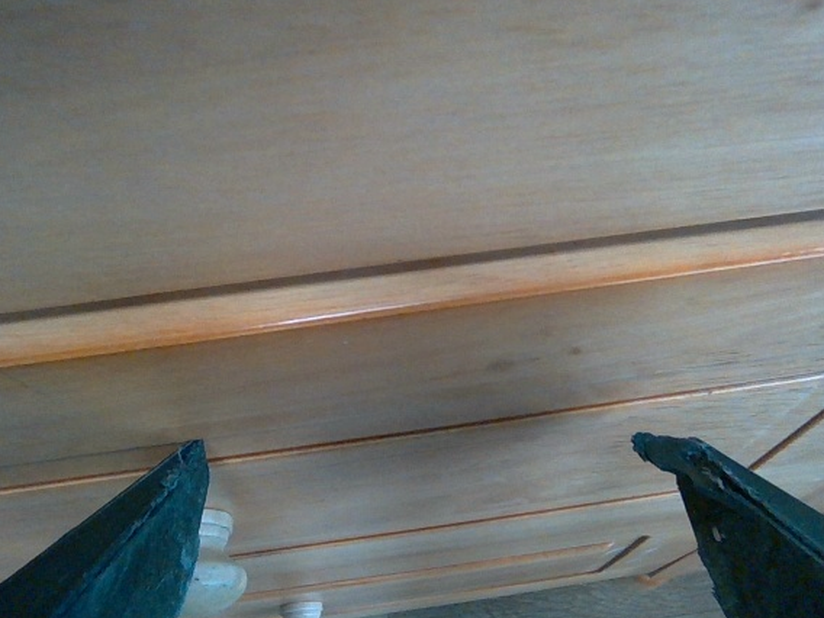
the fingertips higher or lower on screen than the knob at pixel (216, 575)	Higher.
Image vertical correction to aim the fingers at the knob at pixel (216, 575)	Down.
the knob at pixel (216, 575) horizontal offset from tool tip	41 mm left.
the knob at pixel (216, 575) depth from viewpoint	116 mm.
